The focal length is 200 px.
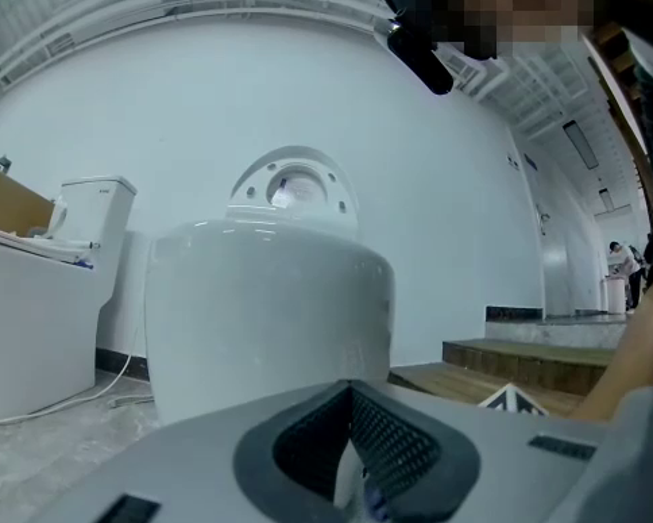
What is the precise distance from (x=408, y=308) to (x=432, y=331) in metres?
0.187

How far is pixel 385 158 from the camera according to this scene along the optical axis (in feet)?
3.307

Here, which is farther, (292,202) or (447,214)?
(447,214)

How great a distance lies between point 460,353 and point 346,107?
4.668 feet

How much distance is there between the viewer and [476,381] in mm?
544

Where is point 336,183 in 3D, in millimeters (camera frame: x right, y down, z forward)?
(35, -292, 741)

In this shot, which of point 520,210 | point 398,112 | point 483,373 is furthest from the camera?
point 520,210

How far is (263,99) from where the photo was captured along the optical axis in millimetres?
930

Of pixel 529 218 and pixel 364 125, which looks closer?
pixel 364 125

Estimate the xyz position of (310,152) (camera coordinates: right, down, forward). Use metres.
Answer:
(-0.071, -0.471, 0.837)

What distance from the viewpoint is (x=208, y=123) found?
32.91 inches

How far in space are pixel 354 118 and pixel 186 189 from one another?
0.915m

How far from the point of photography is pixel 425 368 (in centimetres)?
77.1

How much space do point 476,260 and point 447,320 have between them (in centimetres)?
44.1

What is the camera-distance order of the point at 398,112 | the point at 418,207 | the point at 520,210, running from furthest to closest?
the point at 520,210
the point at 398,112
the point at 418,207

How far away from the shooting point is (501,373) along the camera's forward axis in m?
0.540

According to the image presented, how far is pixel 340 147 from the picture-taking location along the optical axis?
3.135 feet

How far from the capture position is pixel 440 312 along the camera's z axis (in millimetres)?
903

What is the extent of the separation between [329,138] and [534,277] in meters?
1.834

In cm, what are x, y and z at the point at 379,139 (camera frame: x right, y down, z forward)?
(28.1, -67.7, 103.0)

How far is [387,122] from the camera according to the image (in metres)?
1.081

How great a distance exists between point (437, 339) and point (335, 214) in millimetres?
777

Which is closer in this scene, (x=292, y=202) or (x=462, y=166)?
(x=292, y=202)
